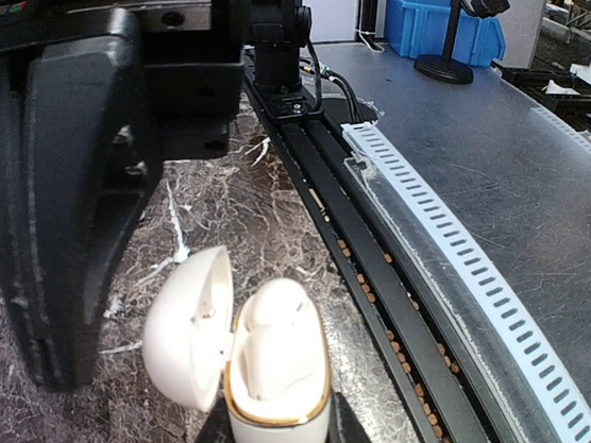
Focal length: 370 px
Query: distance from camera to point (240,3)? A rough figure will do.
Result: 8 cm.
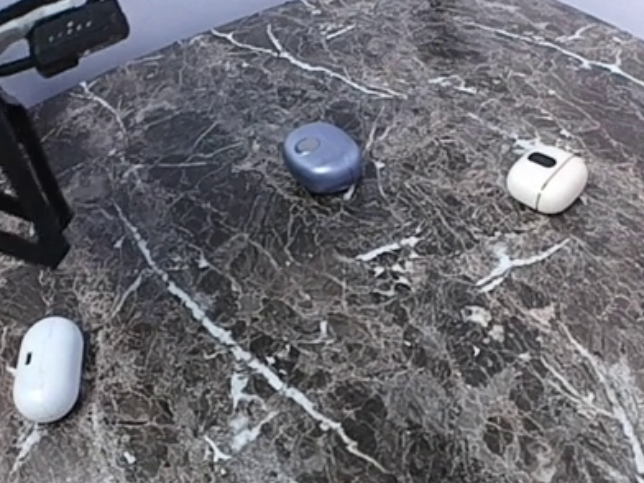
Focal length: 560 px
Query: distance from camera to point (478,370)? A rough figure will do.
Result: 27 cm.
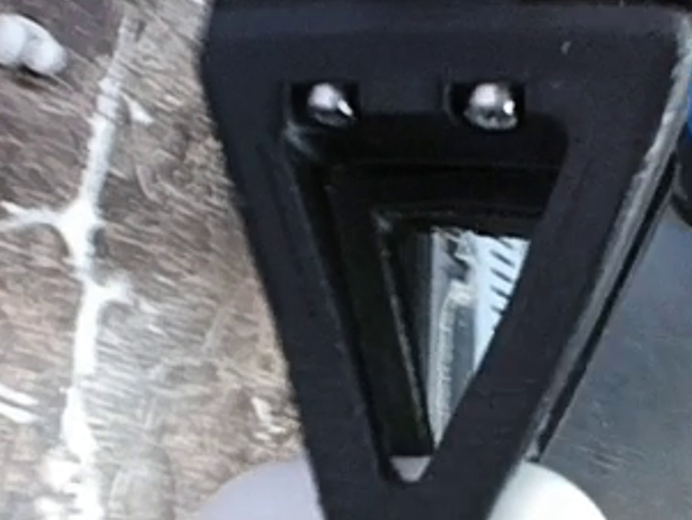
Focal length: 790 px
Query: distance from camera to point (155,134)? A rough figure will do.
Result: 30 cm.
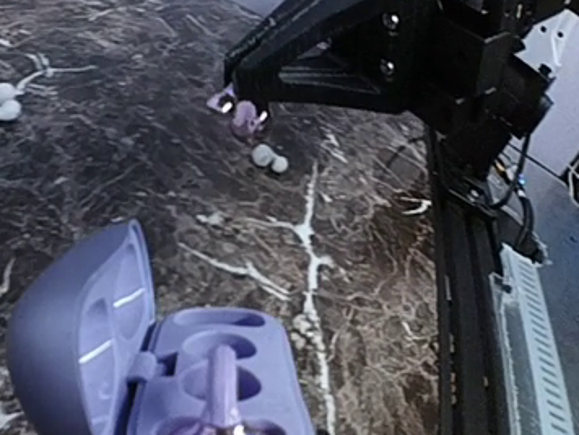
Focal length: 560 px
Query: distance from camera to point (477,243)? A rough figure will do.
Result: 50 cm.
